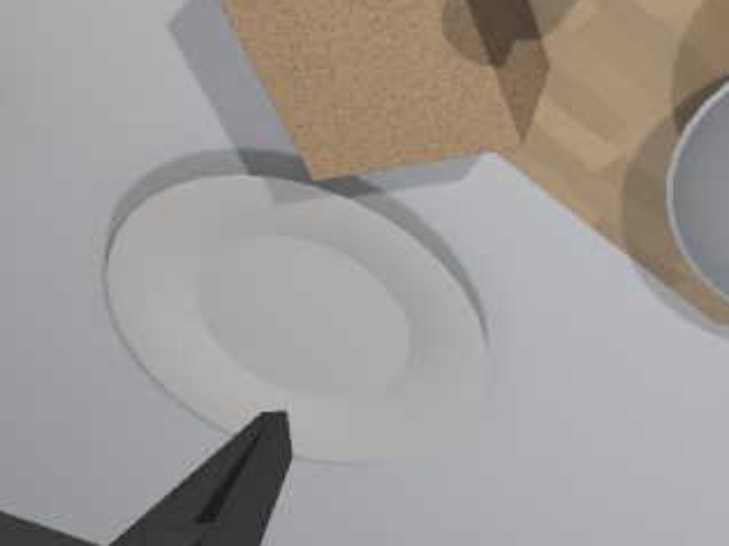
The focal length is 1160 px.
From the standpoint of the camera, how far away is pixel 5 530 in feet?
8.713

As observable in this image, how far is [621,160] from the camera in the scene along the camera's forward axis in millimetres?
547

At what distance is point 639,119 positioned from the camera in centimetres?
52.8

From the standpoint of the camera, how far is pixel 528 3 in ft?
1.663

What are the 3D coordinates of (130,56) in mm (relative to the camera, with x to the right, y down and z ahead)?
(-112, -107, 599)

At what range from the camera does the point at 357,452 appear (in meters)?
0.734

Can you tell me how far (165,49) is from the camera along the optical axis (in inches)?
23.20

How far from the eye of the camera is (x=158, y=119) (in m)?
0.620

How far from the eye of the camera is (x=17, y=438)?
850 mm

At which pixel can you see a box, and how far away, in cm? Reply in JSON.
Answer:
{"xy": [387, 24], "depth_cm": 45.9}

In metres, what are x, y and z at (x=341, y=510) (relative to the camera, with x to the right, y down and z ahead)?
(-0.013, 0.160, 0.803)
